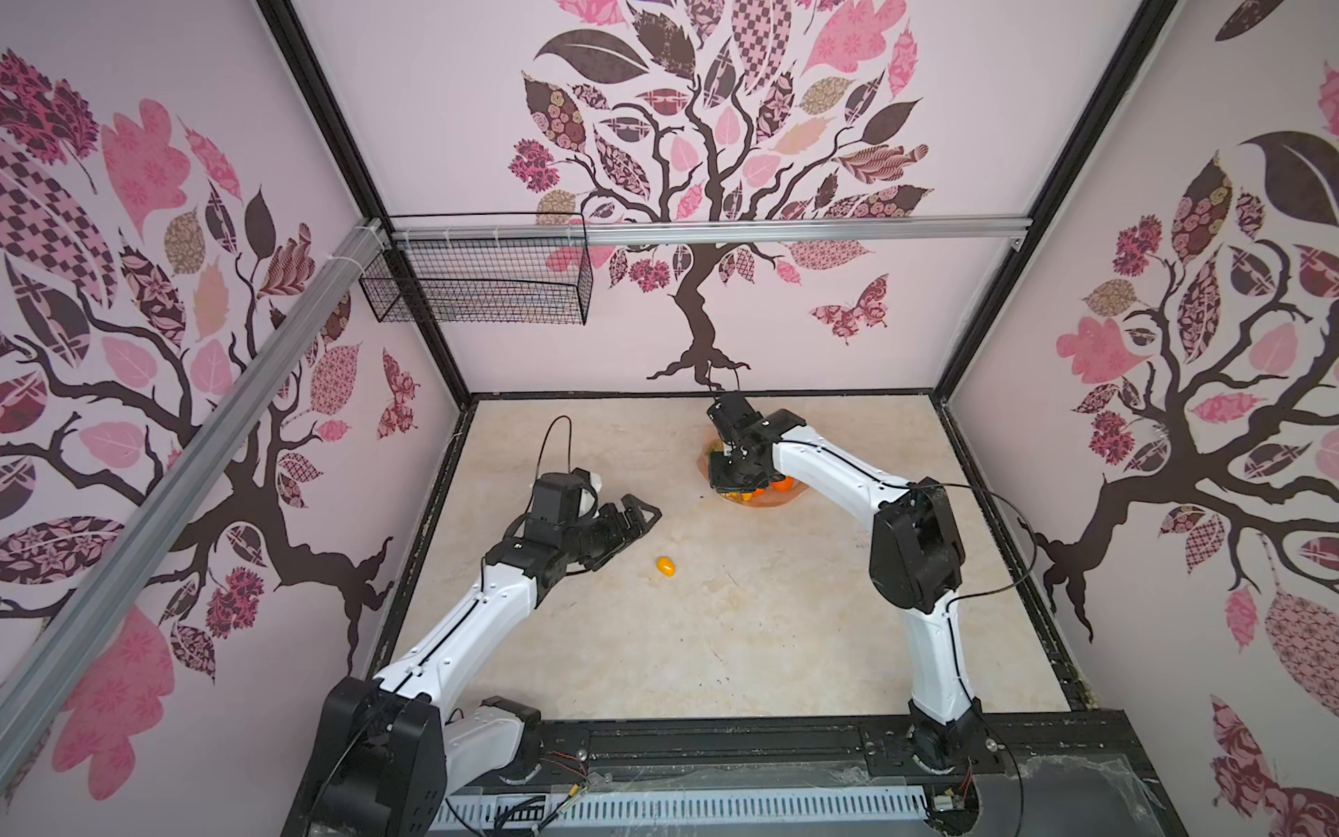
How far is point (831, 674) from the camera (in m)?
0.837
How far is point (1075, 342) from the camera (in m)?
0.863
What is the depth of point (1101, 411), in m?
0.818
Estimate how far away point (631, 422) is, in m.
1.187
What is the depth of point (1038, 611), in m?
0.947
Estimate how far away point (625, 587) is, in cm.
93.0
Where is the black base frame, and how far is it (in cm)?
(1076, 769), 74.2 cm
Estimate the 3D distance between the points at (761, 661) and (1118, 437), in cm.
66.5
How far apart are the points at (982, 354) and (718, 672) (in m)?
0.904
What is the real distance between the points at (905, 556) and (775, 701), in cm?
40.8
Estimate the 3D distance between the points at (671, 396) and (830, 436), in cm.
39.3
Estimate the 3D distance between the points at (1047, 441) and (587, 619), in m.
0.840
